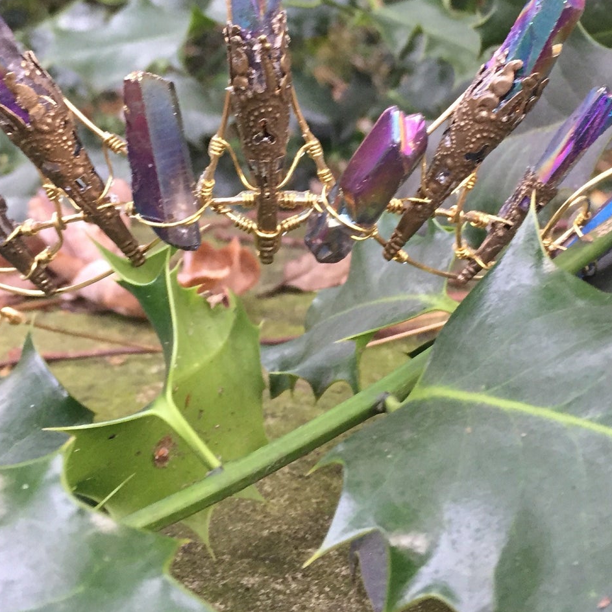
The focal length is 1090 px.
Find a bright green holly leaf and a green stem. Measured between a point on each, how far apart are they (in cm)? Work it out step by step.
Bright green holly leaf: pixel (184, 402), depth ~ 19.9 cm
Green stem: pixel (280, 451), depth ~ 18.3 cm
Difference in the image plane ~ 1.8 cm
Depth difference = 19.9 - 18.3 = 1.6 cm
Straight-line distance = sqrt(difference in the image plane**2 + depth difference**2) = sqrt(1.8**2 + 1.6**2) = 2.4 cm
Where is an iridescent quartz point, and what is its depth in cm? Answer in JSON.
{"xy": [257, 23], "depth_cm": 17.6}
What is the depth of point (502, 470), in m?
0.166
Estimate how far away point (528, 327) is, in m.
0.179
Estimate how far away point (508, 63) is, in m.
0.194
